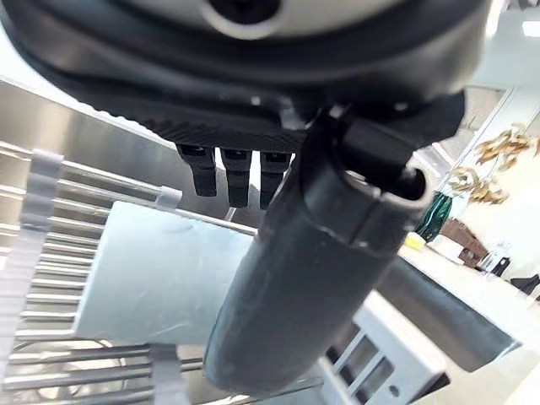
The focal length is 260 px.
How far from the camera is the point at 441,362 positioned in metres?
0.148

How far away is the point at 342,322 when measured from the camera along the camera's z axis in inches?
2.84

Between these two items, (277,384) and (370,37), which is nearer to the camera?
(370,37)

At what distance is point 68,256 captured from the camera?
174mm

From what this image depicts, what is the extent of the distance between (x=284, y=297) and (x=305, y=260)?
0.013 metres

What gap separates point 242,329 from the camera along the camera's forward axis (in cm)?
7.8

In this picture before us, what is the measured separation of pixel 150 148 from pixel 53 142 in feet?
0.301

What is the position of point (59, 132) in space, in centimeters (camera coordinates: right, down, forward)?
(-23.4, -8.4, 27.1)

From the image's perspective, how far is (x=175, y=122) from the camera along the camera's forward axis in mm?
60

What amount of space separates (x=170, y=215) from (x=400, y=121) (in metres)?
0.111

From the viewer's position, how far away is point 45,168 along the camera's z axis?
162 mm

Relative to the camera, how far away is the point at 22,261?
129mm

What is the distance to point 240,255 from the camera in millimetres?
134

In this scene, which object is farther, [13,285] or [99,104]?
[13,285]

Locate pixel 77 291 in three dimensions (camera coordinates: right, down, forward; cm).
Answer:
(-11.3, 4.4, 14.3)

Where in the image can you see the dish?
(159, 278)

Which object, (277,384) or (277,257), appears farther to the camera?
(277,384)

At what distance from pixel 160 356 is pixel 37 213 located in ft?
0.383
